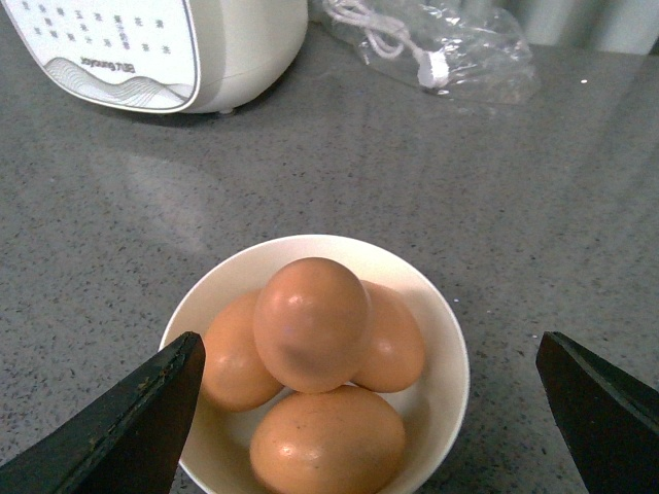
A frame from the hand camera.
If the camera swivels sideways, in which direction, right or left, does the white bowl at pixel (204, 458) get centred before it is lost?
left
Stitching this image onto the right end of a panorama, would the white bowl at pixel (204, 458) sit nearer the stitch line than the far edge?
yes
